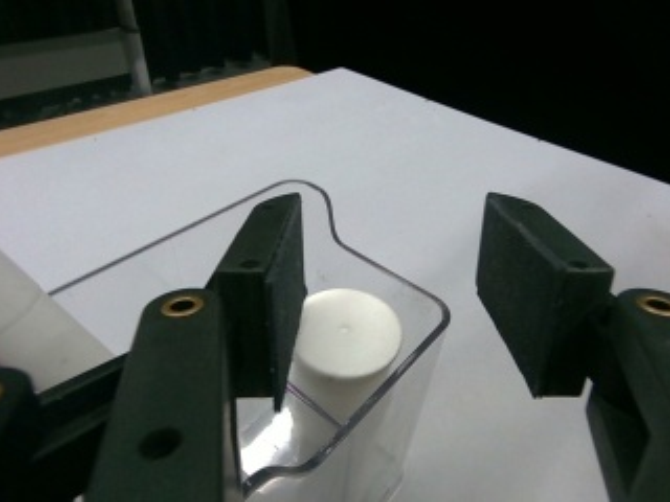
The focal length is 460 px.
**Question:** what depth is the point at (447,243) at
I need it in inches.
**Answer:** Estimated at 11.2in.

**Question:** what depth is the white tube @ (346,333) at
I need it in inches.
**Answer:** Estimated at 4.2in.

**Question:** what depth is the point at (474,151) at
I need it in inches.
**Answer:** Estimated at 15.1in.

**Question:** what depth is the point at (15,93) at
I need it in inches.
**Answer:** Estimated at 60.6in.

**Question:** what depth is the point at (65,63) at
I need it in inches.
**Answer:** Estimated at 62.5in.

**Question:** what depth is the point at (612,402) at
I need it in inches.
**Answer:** Estimated at 2.8in.

